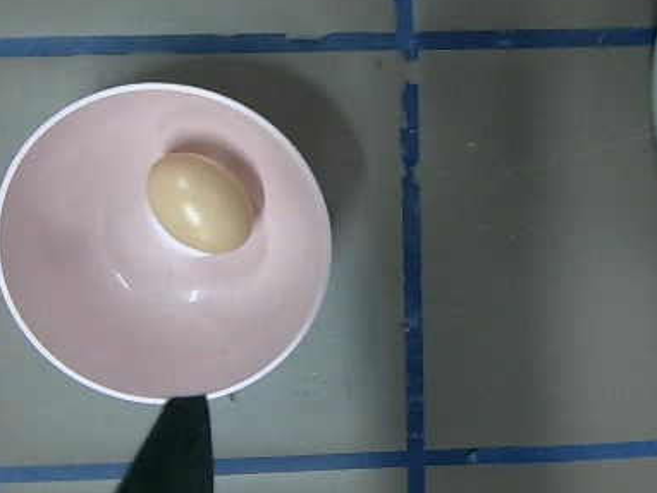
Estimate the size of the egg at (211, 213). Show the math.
Actual size ≈ 5.7 cm
Endpoints: (159, 161), (241, 243)
Apparent size = √((241 − 159)² + (243 − 161)²) = 116 px
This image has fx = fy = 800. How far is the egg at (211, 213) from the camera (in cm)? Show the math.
Distance from the camera = focal length × actual size ÷ apparent size = 800 × 5.7 ÷ 116 = 39.3 cm
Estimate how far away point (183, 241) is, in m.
0.39
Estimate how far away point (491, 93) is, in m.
0.42
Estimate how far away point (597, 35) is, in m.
0.42
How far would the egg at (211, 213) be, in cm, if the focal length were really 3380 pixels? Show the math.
Distance from the camera = focal length × actual size ÷ apparent size = 3380 × 5.7 ÷ 116 = 166.1 cm
